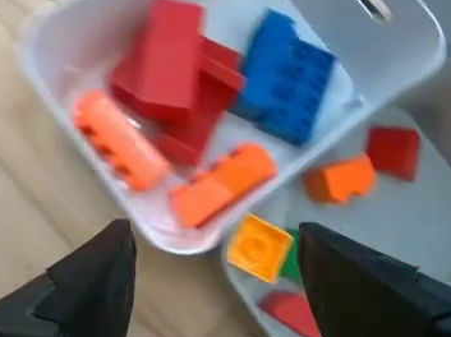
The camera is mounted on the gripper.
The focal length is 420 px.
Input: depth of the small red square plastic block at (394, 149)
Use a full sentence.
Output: The small red square plastic block at (394, 149) sits 28.3 cm from the camera.
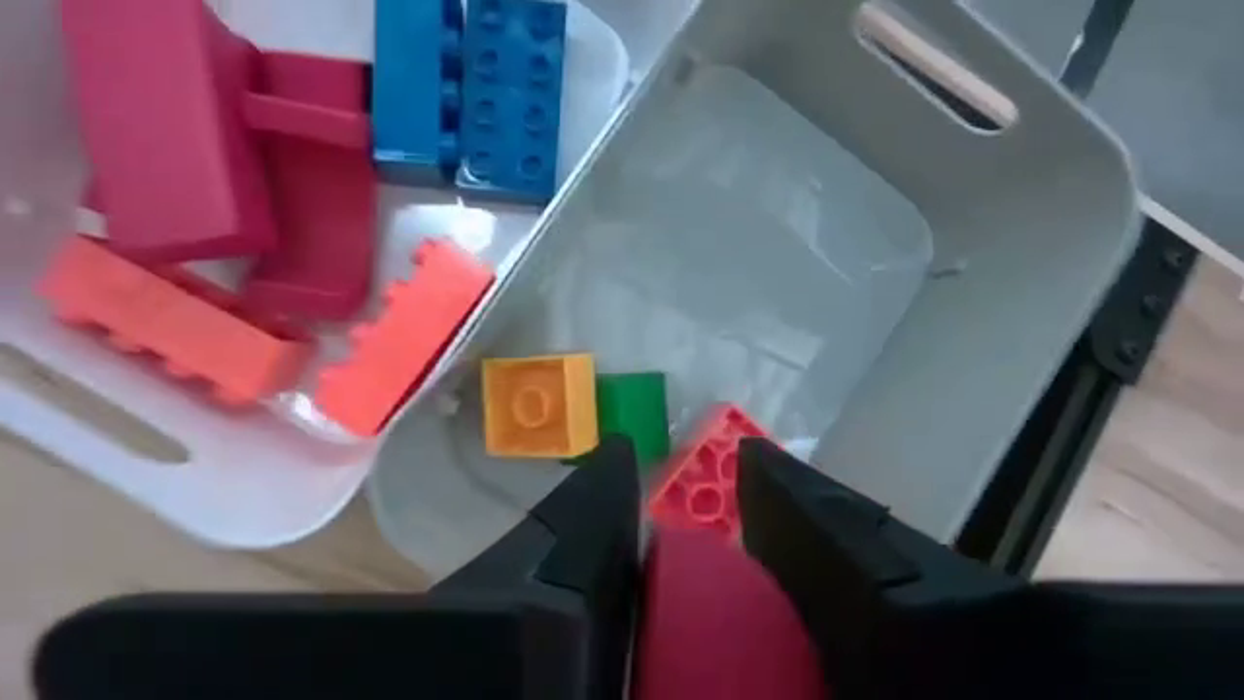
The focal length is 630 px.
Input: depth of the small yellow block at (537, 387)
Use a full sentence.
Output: The small yellow block at (537, 387) sits 20.1 cm from the camera.
